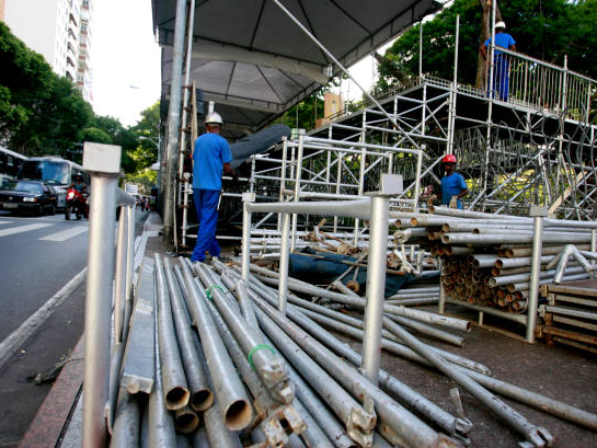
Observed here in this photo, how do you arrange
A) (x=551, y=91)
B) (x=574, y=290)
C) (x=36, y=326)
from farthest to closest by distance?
(x=551, y=91)
(x=36, y=326)
(x=574, y=290)

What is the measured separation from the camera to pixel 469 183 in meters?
12.0

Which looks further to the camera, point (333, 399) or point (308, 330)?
point (308, 330)

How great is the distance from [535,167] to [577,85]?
5.46m

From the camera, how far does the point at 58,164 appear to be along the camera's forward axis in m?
21.9

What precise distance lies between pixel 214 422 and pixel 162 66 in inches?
527

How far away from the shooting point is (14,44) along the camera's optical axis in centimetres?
2603

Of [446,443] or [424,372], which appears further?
[424,372]

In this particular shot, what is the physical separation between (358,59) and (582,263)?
9.62 meters

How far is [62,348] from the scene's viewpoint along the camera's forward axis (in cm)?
302

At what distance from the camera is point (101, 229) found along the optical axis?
125 cm

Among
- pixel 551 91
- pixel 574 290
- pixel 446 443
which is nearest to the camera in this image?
pixel 446 443

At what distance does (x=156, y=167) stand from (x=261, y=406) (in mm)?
28008

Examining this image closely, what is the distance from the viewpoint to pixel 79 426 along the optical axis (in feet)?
5.91

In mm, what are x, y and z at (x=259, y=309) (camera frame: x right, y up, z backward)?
(-240, -523, -2452)

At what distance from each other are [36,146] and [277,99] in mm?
28416

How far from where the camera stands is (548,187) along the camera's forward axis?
7070mm

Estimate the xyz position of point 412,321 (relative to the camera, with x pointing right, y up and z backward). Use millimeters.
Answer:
(851, -727, -2953)

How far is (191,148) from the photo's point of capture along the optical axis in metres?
7.90

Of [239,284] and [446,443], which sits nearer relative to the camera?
[446,443]

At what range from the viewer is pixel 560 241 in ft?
10.8

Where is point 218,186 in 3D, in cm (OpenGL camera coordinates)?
(-123, 57, -619)

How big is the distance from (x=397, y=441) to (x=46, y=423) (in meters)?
1.63
